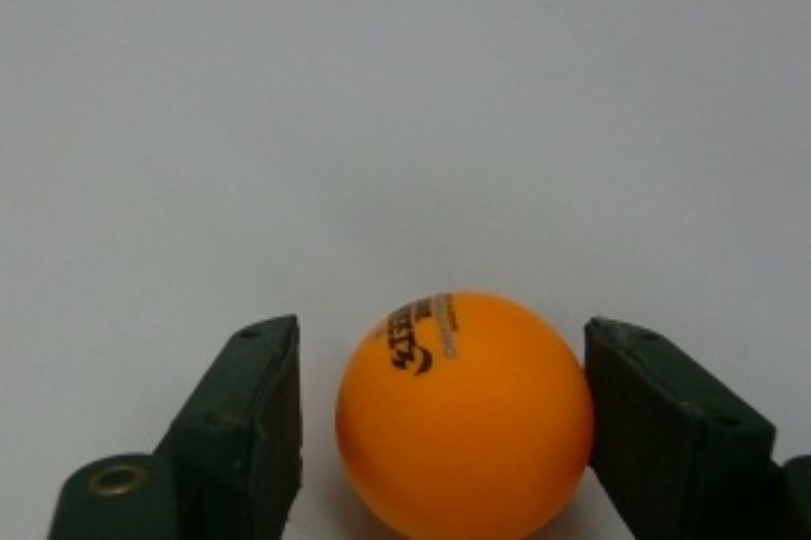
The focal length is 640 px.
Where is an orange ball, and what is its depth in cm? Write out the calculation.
Location: (462, 421)
Edges: (336, 421), (592, 421)
Size in the image = 592 − 336 = 256 px
True size ≈ 3.2 cm
Distance = focal length × true size ÷ size in the image = 640 × 3.2 ÷ 256 = 8.0 cm
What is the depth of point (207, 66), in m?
0.17
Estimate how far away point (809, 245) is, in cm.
14.2
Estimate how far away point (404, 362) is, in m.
0.08
